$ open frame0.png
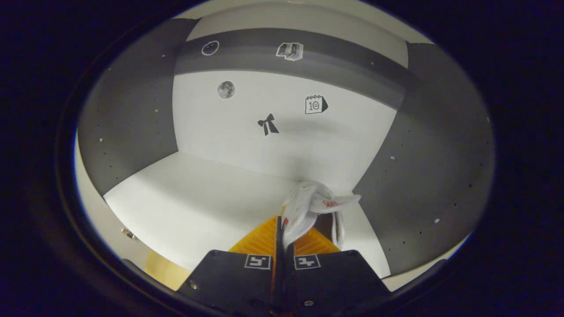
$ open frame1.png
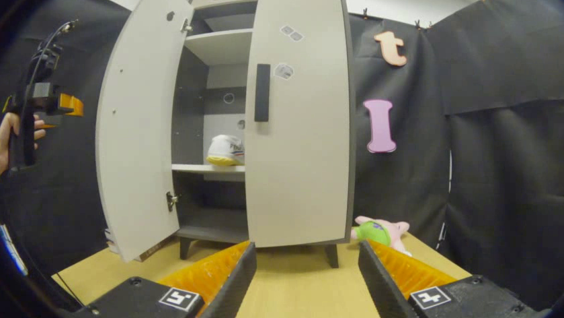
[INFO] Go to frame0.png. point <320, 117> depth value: 23 cm
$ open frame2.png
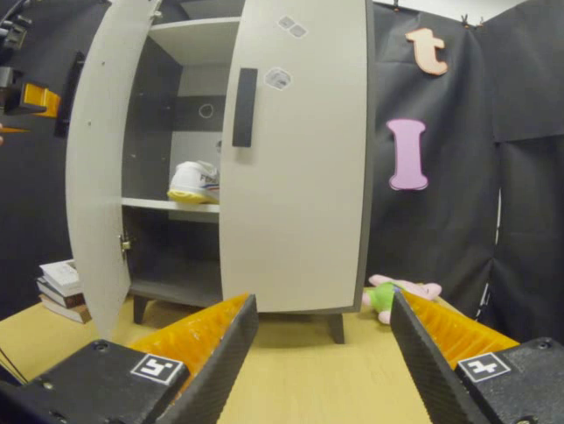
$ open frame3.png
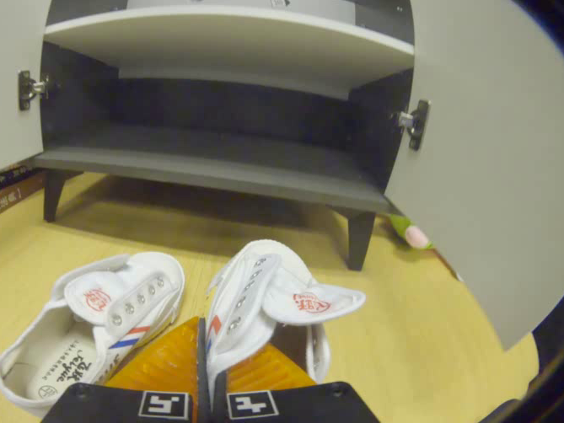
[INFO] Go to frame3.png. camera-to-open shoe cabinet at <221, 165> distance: 31 cm
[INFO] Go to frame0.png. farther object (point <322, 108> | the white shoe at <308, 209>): point <322, 108>
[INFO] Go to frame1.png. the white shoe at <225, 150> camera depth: 50 cm
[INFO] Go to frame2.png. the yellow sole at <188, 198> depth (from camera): 47 cm
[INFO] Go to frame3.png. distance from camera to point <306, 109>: 51 cm
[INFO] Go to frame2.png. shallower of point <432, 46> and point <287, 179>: point <287, 179>
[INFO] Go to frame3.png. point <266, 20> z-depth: 21 cm
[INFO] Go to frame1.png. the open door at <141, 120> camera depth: 42 cm
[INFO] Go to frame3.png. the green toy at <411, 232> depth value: 42 cm
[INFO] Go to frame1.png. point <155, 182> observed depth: 48 cm
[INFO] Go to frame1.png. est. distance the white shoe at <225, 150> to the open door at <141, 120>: 23 cm
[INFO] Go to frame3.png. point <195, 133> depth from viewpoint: 45 cm
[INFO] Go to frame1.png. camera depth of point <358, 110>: 103 cm
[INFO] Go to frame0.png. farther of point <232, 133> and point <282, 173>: point <282, 173>
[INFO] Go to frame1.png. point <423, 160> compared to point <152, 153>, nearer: point <152, 153>
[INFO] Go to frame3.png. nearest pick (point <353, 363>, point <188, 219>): point <353, 363>
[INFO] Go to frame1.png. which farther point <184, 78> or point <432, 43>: point <432, 43>
